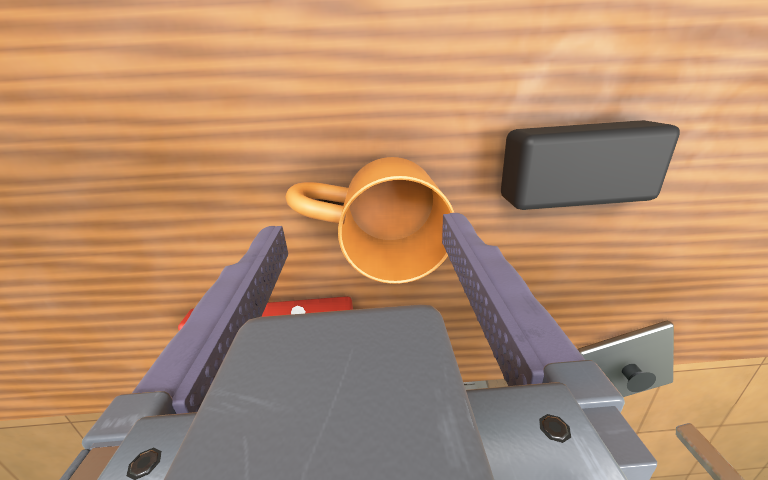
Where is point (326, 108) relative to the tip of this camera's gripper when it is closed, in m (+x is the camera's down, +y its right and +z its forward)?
(-0.084, -0.028, 0.046)

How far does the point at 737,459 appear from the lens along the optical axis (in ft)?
6.106

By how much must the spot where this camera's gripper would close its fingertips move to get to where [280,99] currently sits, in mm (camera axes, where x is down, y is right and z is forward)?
(-88, -57, 42)

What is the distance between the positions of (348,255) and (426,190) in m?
0.080

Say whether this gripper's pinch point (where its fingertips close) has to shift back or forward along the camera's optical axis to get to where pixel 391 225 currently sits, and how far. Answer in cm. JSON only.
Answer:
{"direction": "forward", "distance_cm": 8.0}

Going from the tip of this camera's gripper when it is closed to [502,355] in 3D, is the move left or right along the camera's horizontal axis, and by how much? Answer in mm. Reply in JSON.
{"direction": "right", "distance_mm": 45}

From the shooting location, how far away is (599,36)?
0.203 meters

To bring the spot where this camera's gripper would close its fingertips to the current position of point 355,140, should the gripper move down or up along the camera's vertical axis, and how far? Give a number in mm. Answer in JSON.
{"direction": "up", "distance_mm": 66}

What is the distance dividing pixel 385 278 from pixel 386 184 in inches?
2.74

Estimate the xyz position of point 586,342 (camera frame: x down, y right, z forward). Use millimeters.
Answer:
(102, 202, 323)

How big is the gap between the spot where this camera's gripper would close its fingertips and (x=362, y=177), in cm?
4.8

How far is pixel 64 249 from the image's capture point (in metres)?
0.250

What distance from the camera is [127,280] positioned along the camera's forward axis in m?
0.265

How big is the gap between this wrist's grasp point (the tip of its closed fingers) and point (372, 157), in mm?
83

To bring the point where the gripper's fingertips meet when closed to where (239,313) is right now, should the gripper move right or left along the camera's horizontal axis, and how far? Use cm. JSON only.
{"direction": "left", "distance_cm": 3.8}

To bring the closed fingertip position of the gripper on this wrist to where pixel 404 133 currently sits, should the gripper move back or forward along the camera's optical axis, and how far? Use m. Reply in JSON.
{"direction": "forward", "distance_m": 0.055}

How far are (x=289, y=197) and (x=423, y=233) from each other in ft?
0.329

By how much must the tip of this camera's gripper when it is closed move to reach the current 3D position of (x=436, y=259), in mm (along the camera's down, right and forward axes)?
(15, 44, 38)

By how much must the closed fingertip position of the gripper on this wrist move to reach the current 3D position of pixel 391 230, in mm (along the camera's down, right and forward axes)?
(-4, 16, 82)

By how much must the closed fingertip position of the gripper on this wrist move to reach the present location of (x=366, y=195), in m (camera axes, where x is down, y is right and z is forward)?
(-0.029, -0.003, 0.068)
